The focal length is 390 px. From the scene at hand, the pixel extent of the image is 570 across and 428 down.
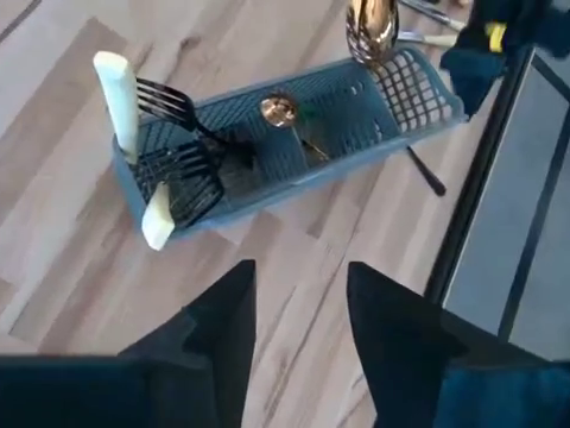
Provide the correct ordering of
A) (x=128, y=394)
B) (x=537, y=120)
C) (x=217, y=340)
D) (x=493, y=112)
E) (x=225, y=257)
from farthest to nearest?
1. (x=537, y=120)
2. (x=493, y=112)
3. (x=225, y=257)
4. (x=217, y=340)
5. (x=128, y=394)

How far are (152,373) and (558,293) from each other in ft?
7.199

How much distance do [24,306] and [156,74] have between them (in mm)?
271

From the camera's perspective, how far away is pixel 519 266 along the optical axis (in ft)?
5.612

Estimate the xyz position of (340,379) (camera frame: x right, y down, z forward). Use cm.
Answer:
(6.8, 20.7, 48.5)

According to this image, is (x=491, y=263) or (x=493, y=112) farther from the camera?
(x=491, y=263)

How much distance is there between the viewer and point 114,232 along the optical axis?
38.9cm

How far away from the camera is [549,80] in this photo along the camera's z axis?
1.894 metres

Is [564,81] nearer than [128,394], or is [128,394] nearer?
[128,394]

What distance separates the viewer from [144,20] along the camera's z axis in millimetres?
417

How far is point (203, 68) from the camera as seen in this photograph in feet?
1.449

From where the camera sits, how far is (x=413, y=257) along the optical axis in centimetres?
54.9

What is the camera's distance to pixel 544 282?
176.5 centimetres

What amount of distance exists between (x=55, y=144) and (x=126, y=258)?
13.4 cm

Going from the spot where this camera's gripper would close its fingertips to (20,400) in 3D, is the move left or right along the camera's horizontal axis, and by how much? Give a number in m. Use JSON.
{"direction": "left", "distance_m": 0.029}

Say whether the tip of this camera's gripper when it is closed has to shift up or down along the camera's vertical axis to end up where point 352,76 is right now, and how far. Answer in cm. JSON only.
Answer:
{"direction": "up", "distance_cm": 15.0}

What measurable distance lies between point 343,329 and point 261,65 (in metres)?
0.345

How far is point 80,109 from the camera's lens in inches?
15.09

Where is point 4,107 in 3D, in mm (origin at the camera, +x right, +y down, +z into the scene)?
(-271, -102, 355)

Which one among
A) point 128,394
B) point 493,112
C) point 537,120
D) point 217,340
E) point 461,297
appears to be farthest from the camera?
point 537,120

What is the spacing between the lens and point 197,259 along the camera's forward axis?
16.66 inches

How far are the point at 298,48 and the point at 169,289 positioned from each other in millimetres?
338

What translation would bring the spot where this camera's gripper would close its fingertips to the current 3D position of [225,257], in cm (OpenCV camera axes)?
(-7.4, 3.2, 32.7)

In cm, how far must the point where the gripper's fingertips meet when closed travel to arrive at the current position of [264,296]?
35.3

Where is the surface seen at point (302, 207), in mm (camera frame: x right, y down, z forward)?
(21, -8, 482)

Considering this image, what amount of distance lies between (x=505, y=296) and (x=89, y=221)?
173.3 cm

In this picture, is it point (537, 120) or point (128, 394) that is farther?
point (537, 120)
